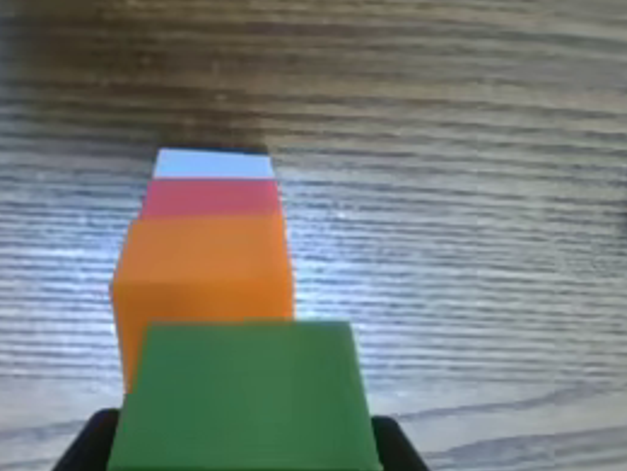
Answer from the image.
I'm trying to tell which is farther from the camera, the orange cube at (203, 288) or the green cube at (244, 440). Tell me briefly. The more distant is the orange cube.
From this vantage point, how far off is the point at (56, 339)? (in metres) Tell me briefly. The point at (56, 339) sits about 0.197 meters away.
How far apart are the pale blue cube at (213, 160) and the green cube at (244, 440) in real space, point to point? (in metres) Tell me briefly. 0.100 meters or so.
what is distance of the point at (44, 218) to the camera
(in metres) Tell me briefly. Estimated at 0.186 meters.
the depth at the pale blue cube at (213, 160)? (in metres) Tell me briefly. I'd estimate 0.174 meters.
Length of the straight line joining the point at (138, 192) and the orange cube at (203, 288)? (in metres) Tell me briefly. I get 0.074 meters.
